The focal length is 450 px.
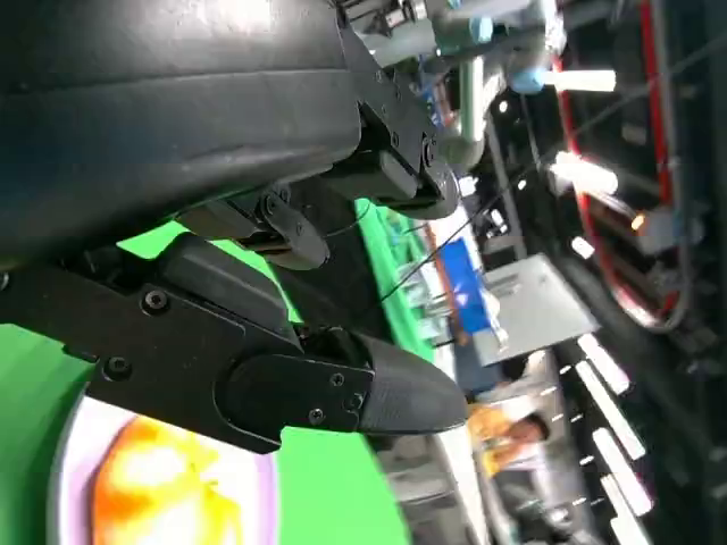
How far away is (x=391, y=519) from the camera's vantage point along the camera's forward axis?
681 millimetres

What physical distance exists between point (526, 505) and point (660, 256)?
359.2cm

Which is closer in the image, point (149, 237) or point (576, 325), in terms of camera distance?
point (149, 237)

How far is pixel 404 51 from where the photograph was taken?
1496 millimetres

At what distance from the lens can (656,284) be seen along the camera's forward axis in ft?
15.178

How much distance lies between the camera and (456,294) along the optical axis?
3.552 feet

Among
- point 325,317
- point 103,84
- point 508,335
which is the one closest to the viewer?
point 103,84

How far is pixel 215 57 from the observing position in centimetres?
6.3

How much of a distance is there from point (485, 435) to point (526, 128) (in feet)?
14.689

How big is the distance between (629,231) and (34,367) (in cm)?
576.8

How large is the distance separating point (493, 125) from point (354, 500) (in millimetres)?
6024

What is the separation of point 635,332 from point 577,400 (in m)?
1.022

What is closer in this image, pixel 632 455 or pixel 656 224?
pixel 656 224

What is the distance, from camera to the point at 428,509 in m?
2.436

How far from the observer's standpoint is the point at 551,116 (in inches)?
223.33

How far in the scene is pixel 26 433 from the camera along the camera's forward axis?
0.684 ft

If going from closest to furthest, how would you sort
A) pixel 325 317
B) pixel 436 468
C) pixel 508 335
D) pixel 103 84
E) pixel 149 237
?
pixel 103 84 → pixel 149 237 → pixel 325 317 → pixel 436 468 → pixel 508 335

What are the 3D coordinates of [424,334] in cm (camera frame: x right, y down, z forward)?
(13.0, 14.4, 107.2)

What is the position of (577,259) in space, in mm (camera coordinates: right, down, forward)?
(2724, -196, 5849)

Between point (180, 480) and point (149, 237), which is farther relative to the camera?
point (149, 237)

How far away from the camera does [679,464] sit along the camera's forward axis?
4520mm

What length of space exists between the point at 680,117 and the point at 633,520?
408.7 centimetres

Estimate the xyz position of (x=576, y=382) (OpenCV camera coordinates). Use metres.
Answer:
(2.447, 1.283, 5.273)
